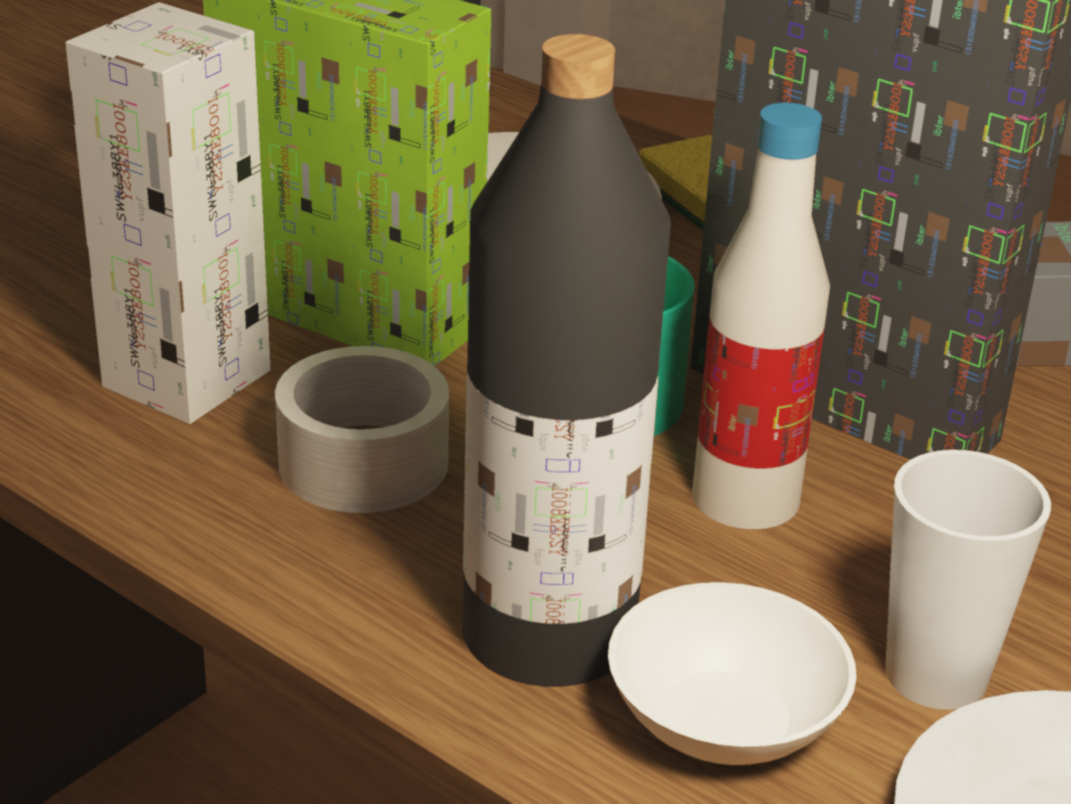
the cup located at 957,572_width = 6 centimetres
the cup located at 957,572 camera distance = 85 centimetres
line length the box located at 369,163 to the bottle located at 560,380 = 32 centimetres
